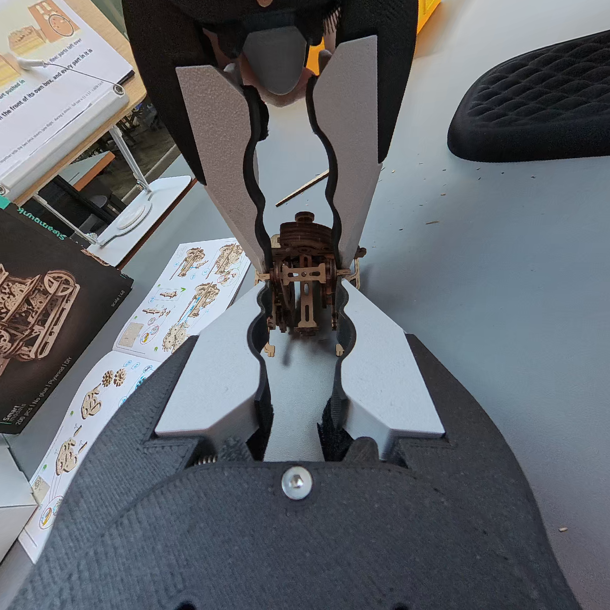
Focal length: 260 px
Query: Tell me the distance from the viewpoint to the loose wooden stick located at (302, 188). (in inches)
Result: Roughly 11.3 inches.
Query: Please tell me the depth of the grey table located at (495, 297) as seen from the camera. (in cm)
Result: Roughly 14.8 centimetres.
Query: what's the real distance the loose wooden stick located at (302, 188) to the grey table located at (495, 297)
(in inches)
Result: Roughly 8.6 inches.
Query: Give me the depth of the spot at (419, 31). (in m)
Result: Roughly 0.383 metres.
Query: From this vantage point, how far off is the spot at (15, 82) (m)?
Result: Roughly 0.292 metres.
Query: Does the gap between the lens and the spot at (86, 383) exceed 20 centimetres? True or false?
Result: True.
